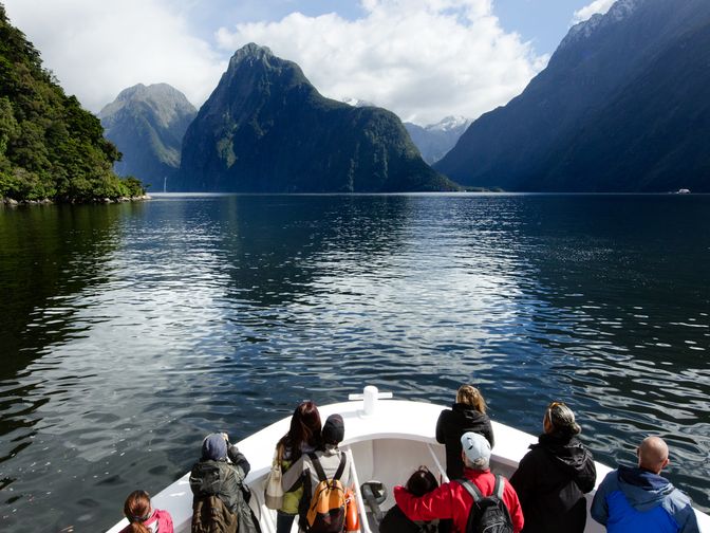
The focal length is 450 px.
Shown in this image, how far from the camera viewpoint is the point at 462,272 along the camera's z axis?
34.7 m

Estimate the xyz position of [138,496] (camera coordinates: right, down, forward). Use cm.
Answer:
(-241, 256, 499)

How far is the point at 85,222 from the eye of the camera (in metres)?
69.7

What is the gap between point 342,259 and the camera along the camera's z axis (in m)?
41.1

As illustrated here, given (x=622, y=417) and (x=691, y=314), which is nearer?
(x=622, y=417)

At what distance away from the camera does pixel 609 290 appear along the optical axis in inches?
1139

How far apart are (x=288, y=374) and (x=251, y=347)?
319cm

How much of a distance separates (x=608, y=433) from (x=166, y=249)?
44254 millimetres

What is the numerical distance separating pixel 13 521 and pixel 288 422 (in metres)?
5.84

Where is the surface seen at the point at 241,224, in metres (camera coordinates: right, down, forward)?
(-19.82, -7.28, 78.25)

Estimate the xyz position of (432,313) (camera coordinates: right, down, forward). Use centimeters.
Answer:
(408, 247, 2353)

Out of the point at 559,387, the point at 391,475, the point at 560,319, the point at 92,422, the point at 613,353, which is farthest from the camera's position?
the point at 560,319

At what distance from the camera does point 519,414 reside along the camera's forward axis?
13586 millimetres

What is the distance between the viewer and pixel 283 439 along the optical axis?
593 cm

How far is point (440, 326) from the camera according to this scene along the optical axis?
21.5 metres

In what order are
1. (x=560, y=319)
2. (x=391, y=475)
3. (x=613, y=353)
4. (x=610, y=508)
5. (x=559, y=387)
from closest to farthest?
1. (x=610, y=508)
2. (x=391, y=475)
3. (x=559, y=387)
4. (x=613, y=353)
5. (x=560, y=319)

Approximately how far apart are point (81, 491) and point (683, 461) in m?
14.1

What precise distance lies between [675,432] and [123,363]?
18202mm

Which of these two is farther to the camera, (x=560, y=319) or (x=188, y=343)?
(x=560, y=319)

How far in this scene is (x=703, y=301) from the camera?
2612 cm

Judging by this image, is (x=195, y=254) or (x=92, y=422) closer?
(x=92, y=422)

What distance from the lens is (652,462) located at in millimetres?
4750

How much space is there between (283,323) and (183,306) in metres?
6.61
